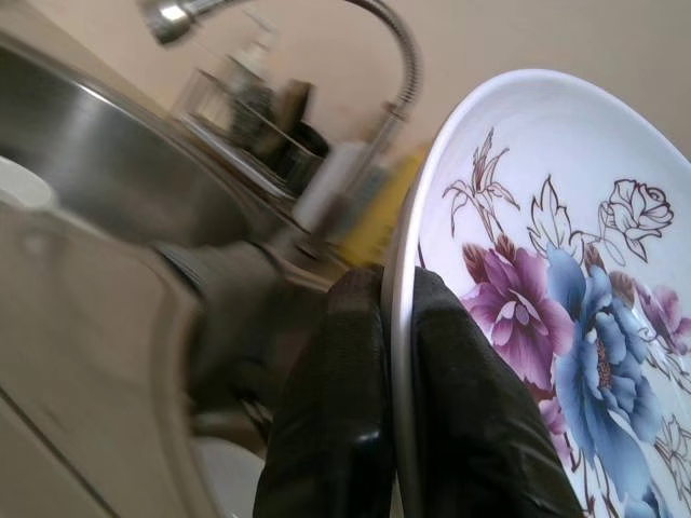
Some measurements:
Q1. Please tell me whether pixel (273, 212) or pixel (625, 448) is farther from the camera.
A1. Pixel (273, 212)

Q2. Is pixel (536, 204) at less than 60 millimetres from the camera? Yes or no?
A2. No

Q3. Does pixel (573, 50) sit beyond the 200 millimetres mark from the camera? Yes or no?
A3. Yes

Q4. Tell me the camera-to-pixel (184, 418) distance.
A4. Approx. 173 millimetres

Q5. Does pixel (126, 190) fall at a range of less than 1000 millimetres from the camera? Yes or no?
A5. Yes

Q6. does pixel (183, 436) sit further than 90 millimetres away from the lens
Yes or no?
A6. Yes

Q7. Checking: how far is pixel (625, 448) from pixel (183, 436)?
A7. Approx. 152 millimetres

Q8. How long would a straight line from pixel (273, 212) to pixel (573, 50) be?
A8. Approx. 393 millimetres

